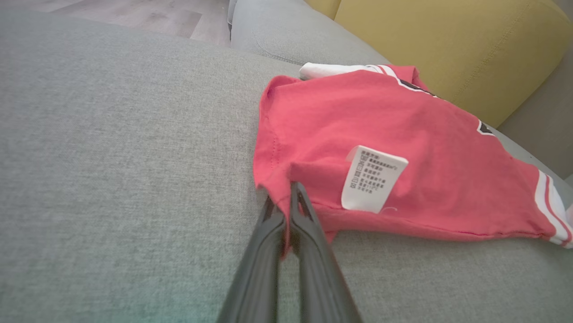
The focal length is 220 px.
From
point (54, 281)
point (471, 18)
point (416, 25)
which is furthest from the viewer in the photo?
point (416, 25)

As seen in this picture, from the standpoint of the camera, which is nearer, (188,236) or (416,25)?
(188,236)

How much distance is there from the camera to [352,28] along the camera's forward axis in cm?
117.0

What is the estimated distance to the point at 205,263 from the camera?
0.334 ft

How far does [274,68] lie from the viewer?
0.947 ft

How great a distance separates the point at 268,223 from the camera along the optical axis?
0.079 metres

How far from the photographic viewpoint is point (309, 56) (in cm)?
54.7

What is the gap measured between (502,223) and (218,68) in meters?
0.304

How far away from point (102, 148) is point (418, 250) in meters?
0.208

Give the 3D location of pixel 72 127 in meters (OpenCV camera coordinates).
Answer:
(-0.129, -0.027, 0.126)

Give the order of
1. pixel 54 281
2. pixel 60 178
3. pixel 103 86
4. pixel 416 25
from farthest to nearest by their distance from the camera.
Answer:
pixel 416 25 → pixel 103 86 → pixel 60 178 → pixel 54 281

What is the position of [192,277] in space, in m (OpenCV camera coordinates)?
(-0.042, 0.047, 0.097)

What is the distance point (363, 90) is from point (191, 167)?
159mm

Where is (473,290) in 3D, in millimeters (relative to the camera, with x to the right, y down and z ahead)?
(125, 80, 140)

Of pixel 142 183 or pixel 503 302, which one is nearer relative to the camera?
pixel 142 183

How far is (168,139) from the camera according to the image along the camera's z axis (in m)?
0.141

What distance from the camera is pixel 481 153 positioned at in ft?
0.645

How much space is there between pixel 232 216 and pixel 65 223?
0.242 feet

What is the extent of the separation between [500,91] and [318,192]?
838 mm

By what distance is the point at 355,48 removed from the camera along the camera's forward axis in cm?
70.9

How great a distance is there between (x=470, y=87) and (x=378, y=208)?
748mm

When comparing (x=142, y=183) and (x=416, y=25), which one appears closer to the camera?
(x=142, y=183)

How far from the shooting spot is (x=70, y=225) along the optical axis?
93 mm
